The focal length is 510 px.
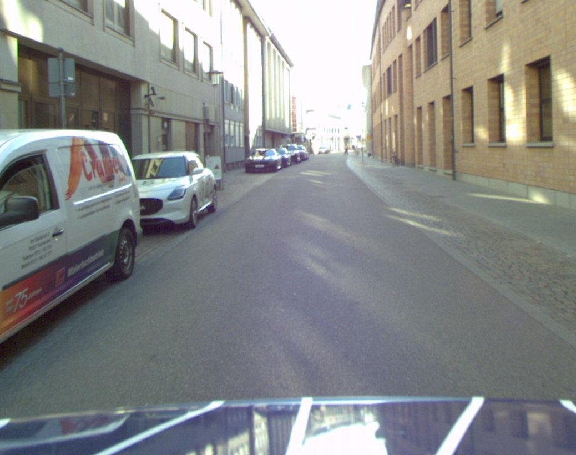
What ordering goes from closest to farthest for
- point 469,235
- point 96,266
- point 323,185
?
1. point 96,266
2. point 469,235
3. point 323,185

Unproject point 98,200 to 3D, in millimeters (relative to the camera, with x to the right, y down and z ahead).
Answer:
(-2038, -322, 5596)

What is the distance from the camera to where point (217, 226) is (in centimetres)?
1070

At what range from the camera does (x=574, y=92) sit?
33.0 feet

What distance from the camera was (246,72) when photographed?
37.7 m

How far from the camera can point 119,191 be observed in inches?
243

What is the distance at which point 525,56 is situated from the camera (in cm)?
1224

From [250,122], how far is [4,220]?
115 ft

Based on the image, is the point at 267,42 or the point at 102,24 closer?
the point at 102,24

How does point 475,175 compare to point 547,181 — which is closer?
point 547,181

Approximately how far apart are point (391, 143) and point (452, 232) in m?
29.5

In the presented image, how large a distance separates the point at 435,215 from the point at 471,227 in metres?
1.86

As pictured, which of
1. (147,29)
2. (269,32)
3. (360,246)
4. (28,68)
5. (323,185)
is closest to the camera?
(360,246)

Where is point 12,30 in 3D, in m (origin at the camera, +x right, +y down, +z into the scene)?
(-5.43, -3.90, 9.72)

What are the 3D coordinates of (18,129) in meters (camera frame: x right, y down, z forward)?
(-5.93, -2.21, 11.21)

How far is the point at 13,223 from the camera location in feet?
12.2

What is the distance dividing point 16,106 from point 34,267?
8.27 m

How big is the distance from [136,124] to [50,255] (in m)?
13.9

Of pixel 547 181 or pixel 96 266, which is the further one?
pixel 547 181

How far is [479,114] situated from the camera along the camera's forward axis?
16428mm

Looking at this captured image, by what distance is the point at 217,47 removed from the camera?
27.2m

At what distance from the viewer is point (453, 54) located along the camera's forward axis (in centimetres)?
1896

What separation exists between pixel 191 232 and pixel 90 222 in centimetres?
437
